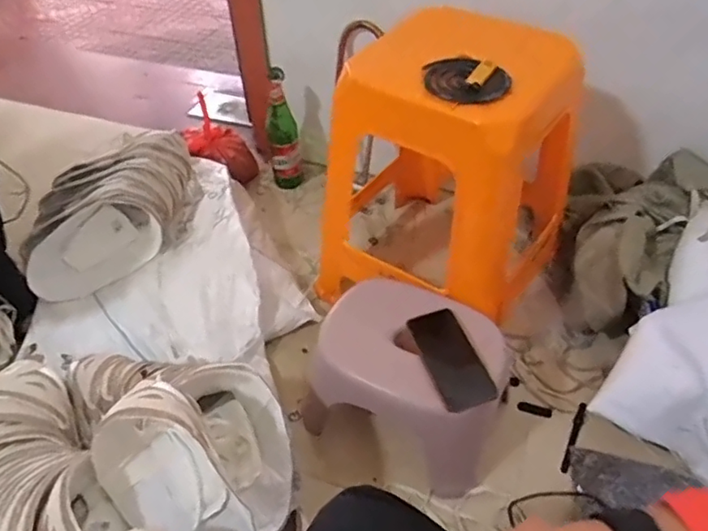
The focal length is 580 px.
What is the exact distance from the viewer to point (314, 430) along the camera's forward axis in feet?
3.13

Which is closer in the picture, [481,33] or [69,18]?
[481,33]

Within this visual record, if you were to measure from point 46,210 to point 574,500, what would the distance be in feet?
3.56

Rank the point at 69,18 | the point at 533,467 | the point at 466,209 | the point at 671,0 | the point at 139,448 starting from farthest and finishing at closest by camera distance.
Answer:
the point at 69,18 → the point at 671,0 → the point at 533,467 → the point at 466,209 → the point at 139,448

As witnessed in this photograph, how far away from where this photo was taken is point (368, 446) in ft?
3.13

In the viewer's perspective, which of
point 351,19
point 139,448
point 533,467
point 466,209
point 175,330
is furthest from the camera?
point 351,19

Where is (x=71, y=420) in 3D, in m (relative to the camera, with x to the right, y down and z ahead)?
(-0.406, 0.223, 0.831)

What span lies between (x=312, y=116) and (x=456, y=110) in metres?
0.69

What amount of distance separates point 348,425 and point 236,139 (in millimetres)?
824

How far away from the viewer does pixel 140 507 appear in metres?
0.73

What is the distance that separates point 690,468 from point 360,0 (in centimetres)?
101.1

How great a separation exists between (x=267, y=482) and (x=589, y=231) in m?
0.76

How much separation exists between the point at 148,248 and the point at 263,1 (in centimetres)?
57.9

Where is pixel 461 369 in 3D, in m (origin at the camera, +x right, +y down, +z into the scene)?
(0.152, 0.147, 0.819)

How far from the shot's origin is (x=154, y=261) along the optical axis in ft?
3.69

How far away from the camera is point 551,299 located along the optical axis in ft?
3.67

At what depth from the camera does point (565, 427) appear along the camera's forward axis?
97.8 centimetres

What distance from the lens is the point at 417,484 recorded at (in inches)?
36.88

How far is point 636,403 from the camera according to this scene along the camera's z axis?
92.9 cm

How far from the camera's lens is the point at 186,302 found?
3.451ft

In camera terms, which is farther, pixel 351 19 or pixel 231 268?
pixel 351 19

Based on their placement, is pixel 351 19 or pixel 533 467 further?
pixel 351 19

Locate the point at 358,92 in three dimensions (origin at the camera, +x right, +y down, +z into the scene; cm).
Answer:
(0.6, -24.9, 83.4)
